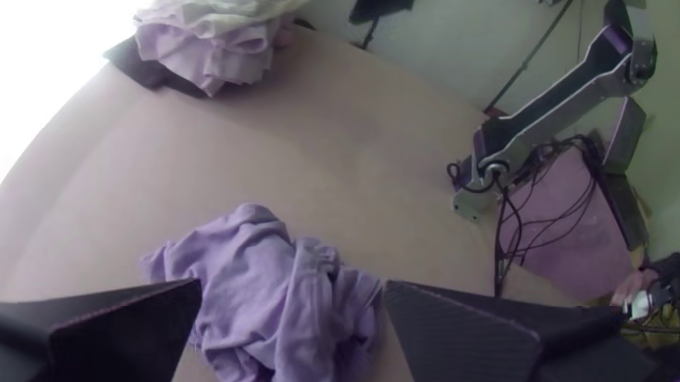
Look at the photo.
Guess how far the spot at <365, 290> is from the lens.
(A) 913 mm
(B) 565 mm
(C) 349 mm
C
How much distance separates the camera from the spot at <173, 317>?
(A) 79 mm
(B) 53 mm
A
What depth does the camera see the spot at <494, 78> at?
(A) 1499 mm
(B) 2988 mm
A
